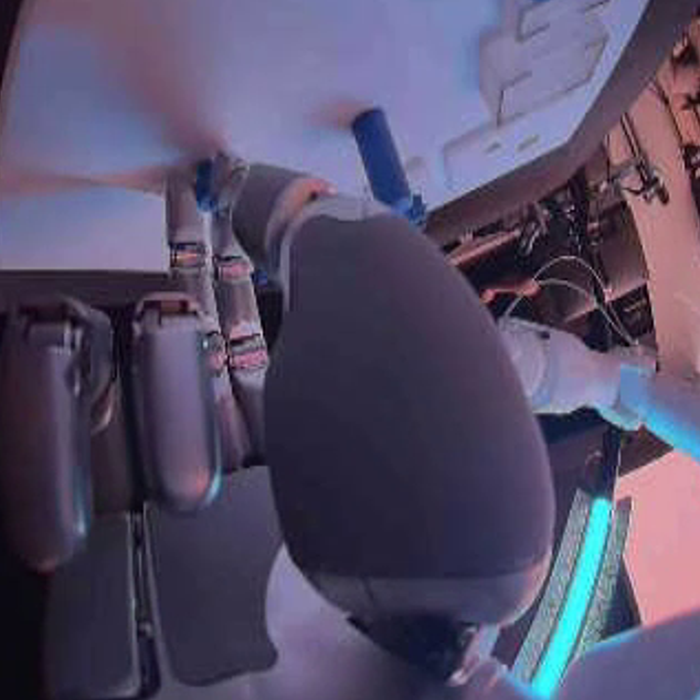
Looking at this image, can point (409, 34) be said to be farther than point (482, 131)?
No

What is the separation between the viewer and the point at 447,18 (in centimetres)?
8.8

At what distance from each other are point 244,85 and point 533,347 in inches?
17.28

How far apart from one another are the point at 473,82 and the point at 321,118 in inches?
3.59

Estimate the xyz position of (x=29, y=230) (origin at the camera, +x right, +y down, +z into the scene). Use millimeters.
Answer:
(-163, -42, 89)

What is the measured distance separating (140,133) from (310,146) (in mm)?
88

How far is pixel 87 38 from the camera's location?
4.0 centimetres

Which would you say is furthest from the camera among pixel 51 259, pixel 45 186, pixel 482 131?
pixel 482 131

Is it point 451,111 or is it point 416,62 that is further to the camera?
point 451,111

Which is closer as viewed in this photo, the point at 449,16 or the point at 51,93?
the point at 51,93

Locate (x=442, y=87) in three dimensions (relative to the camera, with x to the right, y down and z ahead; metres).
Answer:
(0.054, -0.107, 0.130)

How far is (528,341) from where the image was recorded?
15.63 inches

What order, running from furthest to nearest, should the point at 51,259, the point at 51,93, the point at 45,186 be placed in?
the point at 51,259 > the point at 45,186 > the point at 51,93

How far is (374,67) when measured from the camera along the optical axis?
104 mm

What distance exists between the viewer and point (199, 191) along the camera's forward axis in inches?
4.13

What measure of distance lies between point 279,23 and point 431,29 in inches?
2.56

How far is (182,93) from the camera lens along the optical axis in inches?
3.01

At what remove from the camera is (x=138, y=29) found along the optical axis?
1.87 inches

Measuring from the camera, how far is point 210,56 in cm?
6.9

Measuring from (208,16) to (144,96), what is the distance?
0.033 meters

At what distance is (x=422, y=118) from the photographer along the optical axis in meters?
0.153

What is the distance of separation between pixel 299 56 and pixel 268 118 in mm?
30

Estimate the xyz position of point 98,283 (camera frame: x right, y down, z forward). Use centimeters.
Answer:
(-20.5, -3.7, 18.6)
